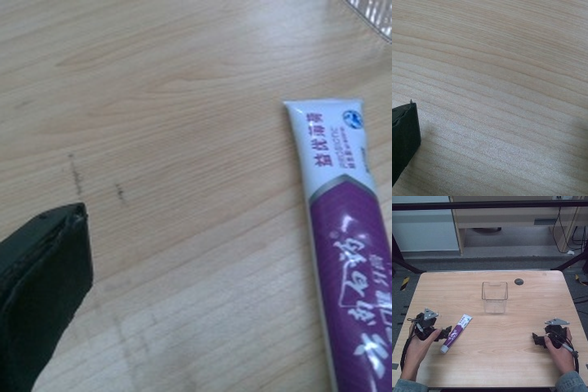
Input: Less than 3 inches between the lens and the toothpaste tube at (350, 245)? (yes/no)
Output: no
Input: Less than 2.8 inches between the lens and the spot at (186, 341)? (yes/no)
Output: no
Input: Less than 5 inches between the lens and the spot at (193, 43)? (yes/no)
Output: no
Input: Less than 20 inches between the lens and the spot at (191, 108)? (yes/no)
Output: yes
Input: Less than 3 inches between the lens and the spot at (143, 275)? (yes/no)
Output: no
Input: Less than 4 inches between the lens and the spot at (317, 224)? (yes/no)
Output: no
